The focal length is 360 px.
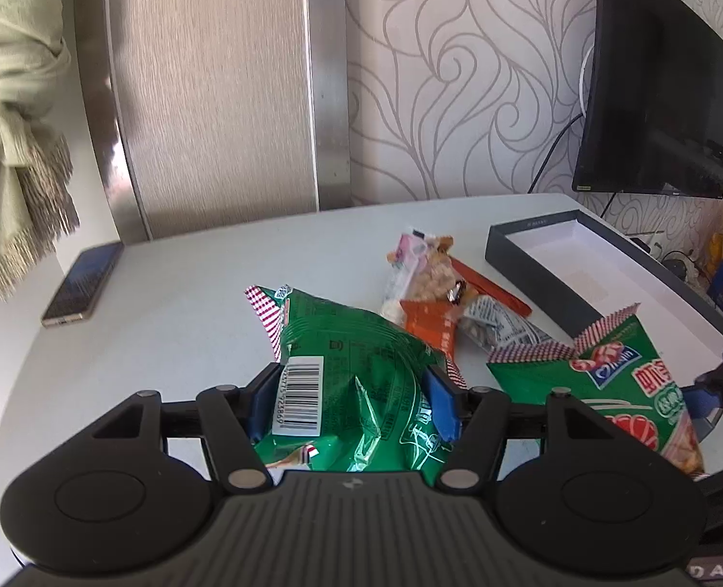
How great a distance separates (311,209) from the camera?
55.4cm

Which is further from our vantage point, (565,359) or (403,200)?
(403,200)

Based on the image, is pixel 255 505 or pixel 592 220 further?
pixel 592 220

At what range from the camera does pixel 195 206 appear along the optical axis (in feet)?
1.66

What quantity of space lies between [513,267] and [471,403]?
0.27 m

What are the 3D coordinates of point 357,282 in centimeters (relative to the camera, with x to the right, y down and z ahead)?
(-0.4, -1.1, 36.2)

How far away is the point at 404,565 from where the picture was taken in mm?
41

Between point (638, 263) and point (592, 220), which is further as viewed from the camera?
point (592, 220)

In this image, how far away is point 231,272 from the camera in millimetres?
378

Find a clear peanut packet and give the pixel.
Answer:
(423, 275)

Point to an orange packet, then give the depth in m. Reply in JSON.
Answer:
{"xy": [430, 325], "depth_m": 0.264}

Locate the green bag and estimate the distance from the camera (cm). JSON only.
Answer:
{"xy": [355, 371], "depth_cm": 12.9}

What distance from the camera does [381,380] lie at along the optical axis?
129 mm

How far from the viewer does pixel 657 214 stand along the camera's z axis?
2.727 feet

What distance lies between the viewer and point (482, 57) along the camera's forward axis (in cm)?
50.3

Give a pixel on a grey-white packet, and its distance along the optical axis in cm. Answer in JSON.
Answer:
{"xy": [498, 320], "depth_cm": 25.3}

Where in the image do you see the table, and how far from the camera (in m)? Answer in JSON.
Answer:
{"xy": [163, 299], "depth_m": 0.342}

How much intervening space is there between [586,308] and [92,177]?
2.169ft

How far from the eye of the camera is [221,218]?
1.737 feet

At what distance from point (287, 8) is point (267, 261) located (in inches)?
13.61

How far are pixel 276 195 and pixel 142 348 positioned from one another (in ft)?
1.06

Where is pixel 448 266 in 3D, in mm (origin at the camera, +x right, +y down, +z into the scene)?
(78, -24, 319)
